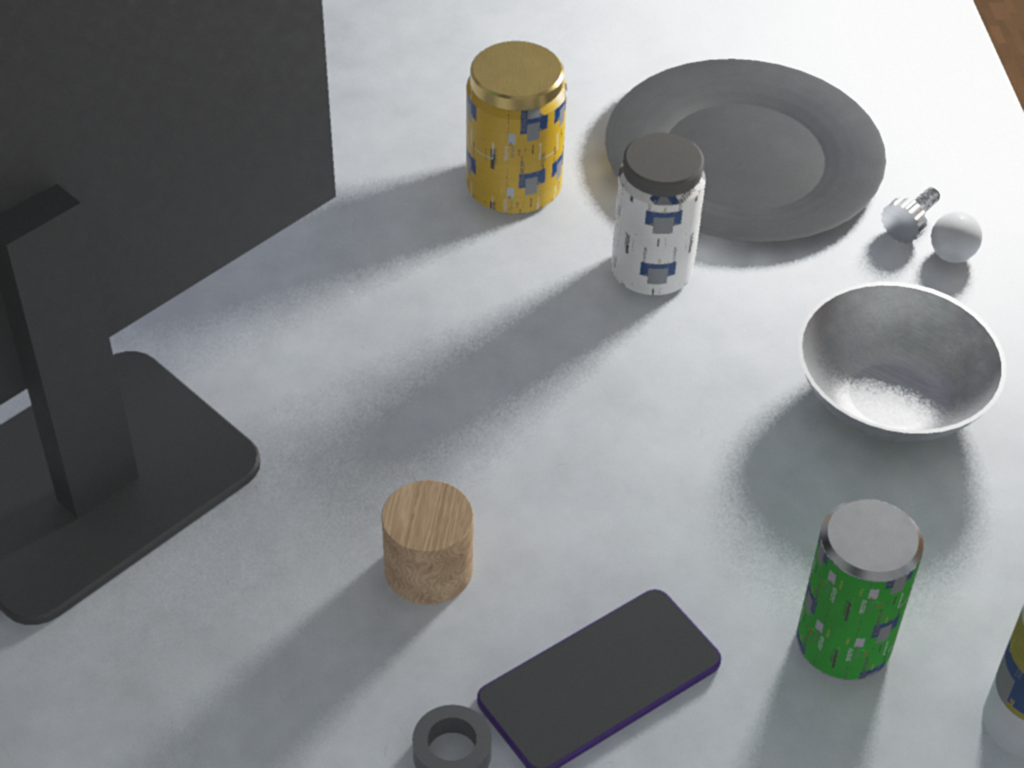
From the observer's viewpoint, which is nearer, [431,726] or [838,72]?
[431,726]

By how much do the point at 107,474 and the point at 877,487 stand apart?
564mm

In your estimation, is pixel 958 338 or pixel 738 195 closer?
pixel 958 338

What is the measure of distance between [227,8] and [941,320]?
609 millimetres

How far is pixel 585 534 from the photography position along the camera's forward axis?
51.28 inches

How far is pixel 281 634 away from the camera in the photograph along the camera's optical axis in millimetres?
1239

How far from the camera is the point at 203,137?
1.207m

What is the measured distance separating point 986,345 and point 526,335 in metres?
0.357

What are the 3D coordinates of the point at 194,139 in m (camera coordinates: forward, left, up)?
(1.202, 0.212, 0.163)

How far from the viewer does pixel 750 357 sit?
4.672ft

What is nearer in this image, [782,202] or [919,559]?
[919,559]

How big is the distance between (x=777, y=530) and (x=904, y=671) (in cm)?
14.2

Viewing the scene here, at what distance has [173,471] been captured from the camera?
52.03 inches

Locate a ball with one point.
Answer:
[956, 236]

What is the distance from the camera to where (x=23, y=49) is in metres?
1.051

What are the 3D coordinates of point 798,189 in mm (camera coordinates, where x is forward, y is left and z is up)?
(1554, -248, 168)

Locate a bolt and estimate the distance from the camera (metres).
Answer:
[909,215], 1.491 metres

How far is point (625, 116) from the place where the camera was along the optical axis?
1600 mm

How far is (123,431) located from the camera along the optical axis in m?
1.273
